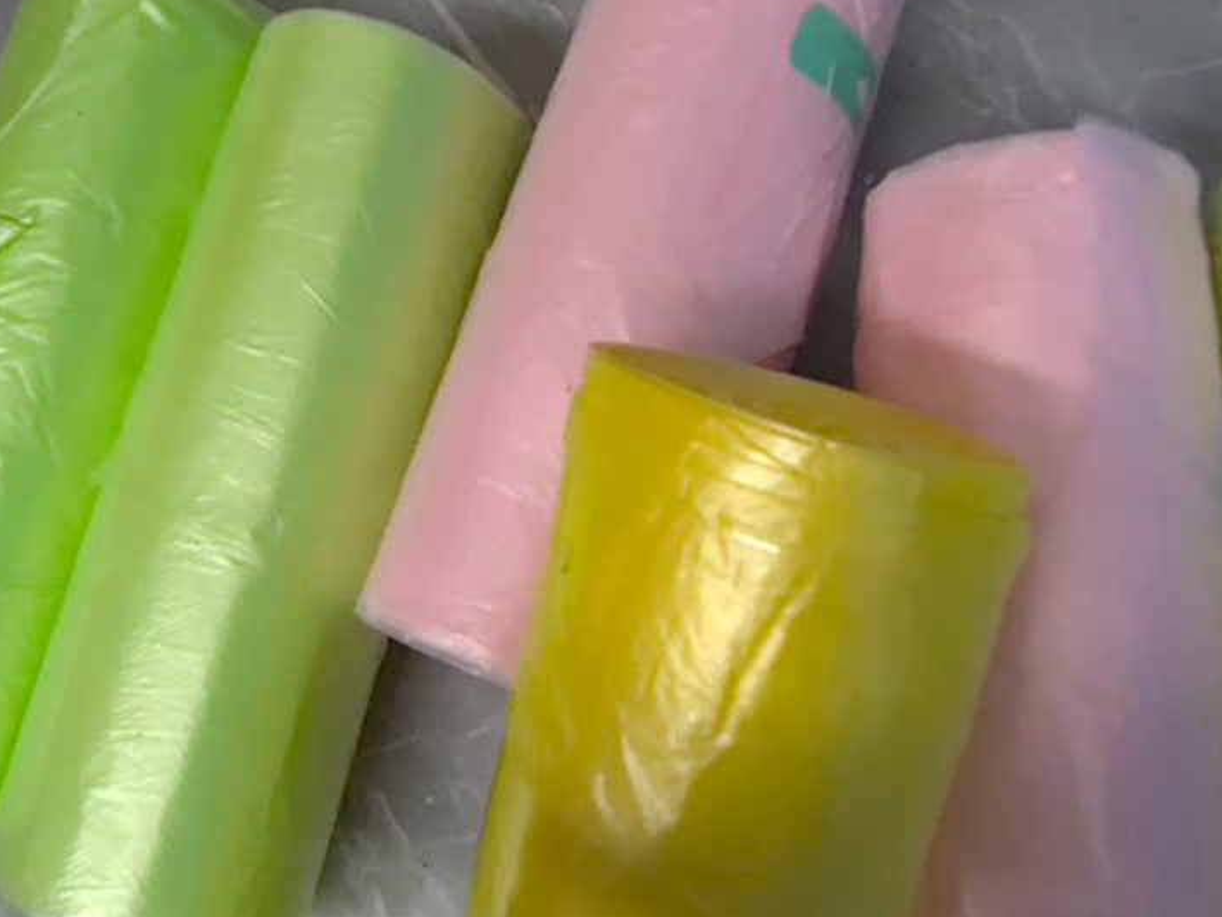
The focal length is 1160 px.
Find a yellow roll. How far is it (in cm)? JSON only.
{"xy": [785, 557], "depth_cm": 10.8}
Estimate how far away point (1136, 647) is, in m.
0.14
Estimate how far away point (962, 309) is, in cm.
14.8
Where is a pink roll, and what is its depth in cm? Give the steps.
Pixel: (681, 192)
Edge pixels: (518, 181), (813, 292)
Size in the image = sqrt((813 - 518)^2 + (292 - 181)^2) = 315 px
Actual size ≈ 4.5 cm
Distance = focal length * actual size / size in the image = 1160 * 4.5 / 315 = 16.6 cm
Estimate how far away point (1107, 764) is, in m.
0.13
